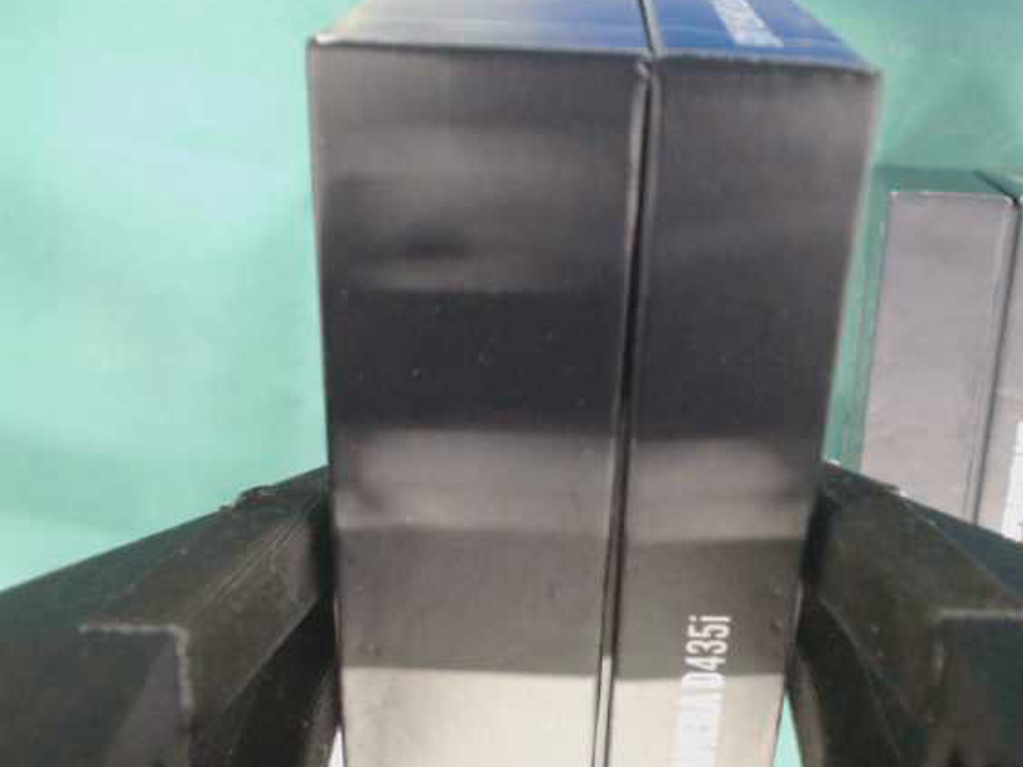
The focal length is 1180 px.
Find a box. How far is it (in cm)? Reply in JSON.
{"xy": [581, 407], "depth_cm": 11.1}
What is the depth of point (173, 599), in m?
0.100
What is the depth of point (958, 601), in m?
0.097
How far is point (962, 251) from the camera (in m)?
0.312
